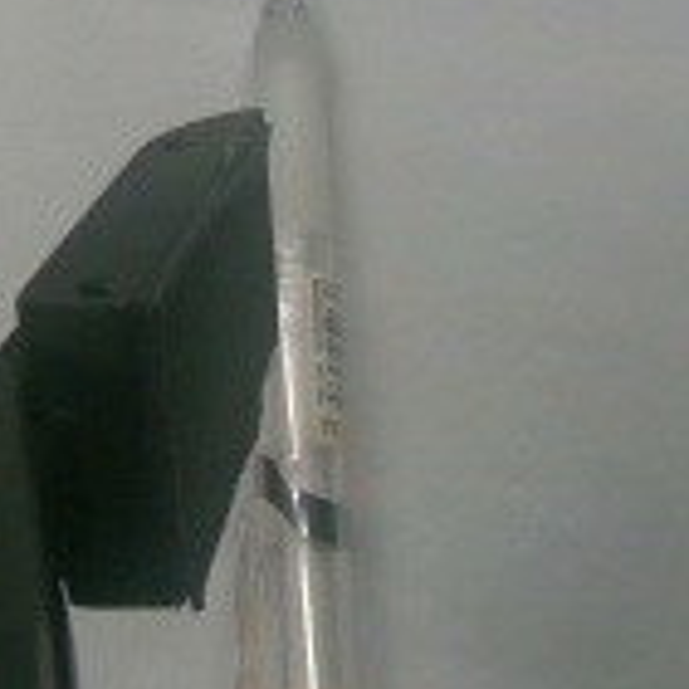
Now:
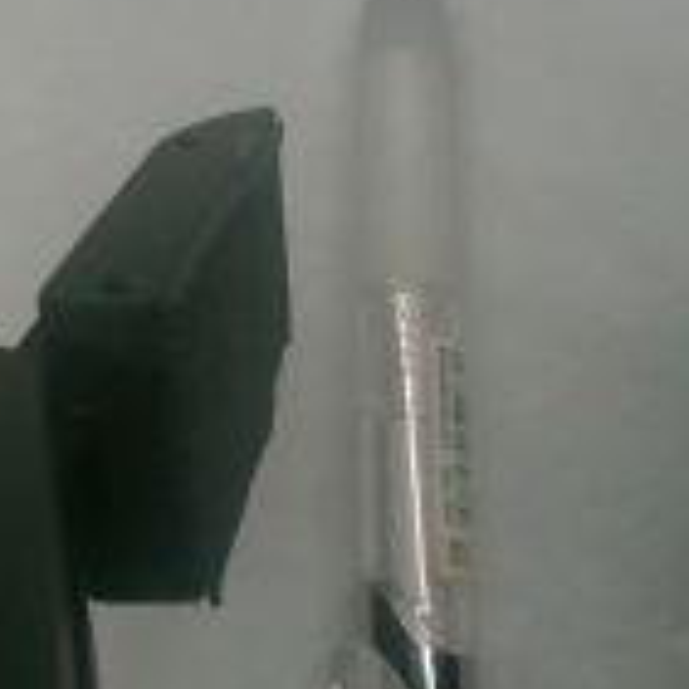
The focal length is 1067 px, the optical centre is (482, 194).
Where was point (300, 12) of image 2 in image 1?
[210, 45]
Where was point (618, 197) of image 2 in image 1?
[463, 166]
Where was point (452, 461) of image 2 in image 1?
[334, 373]
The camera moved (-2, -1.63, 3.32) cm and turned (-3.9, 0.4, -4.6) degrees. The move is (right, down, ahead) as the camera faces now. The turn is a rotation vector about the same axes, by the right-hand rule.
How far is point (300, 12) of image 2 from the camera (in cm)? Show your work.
In image 1: (210, 45)
Lens distortion: small
Corrected for the turn = (210, 45) rotated by (3.9, -0.4, 4.6) degrees = (215, -52)
Disparity in x = 215 - 300 = -85 px
Pixels from centre = 215 - 482 = -267 px
Depth = (focal length * move right - pixels from centre * move ahead) / disparity = (1067 * (-2) - (-267) * 3.32) / (-85) = (-2134 - (-886.44)) / (-85) = -1247.56 / (-85) = 14.7 cm
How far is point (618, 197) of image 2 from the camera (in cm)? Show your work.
In image 1: (463, 166)
Lens distortion: small
Corrected for the turn = (463, 166) rotated by (3.9, -0.4, 4.6) degrees = (461, 91)
Disparity in x = 461 - 618 = -157 px
Pixels from centre = 461 - 482 = -21 px
Depth = (focal length * move right - pixels from centre * move ahead) / disparity = (1067 * (-2) - (-21) * 3.32) / (-157) = (-2134 - (-69.72)) / (-157) = -2064.28 / (-157) = 13.1 cm
